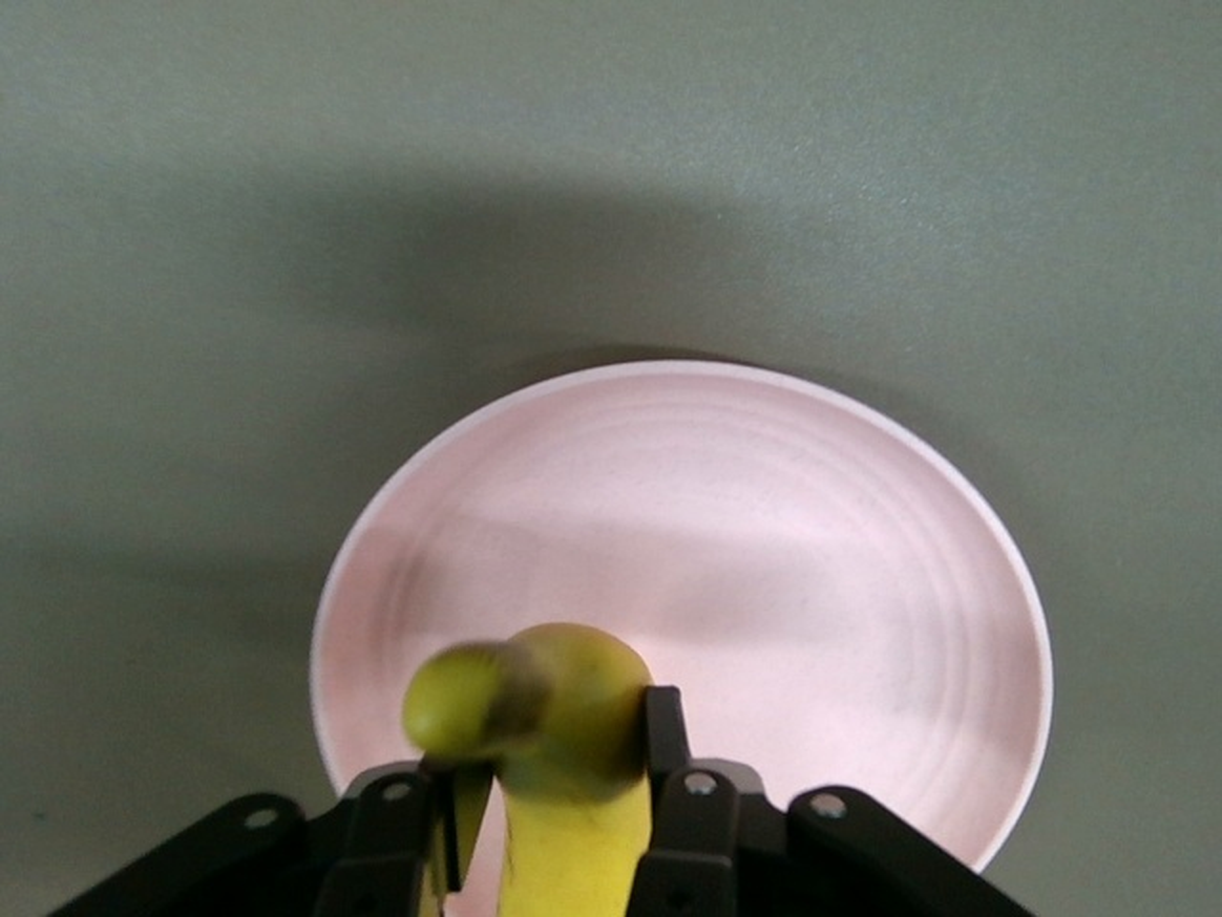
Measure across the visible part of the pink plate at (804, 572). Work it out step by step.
Physical span ≈ 18.3 cm
Edges: (340, 552), (1047, 640)
Span in the image = √((1047 − 340)² + (640 − 552)²) = 712 px
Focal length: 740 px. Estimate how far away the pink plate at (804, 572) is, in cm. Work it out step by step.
Depth = focal length × physical span ÷ span in the image = 740 × 18.3 ÷ 712 = 19.0 cm
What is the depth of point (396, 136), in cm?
18.5
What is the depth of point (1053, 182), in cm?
17.9
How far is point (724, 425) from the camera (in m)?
0.189
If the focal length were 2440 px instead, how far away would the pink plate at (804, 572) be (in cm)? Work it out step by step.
Depth = focal length × physical span ÷ span in the image = 2440 × 18.3 ÷ 712 = 62.7 cm
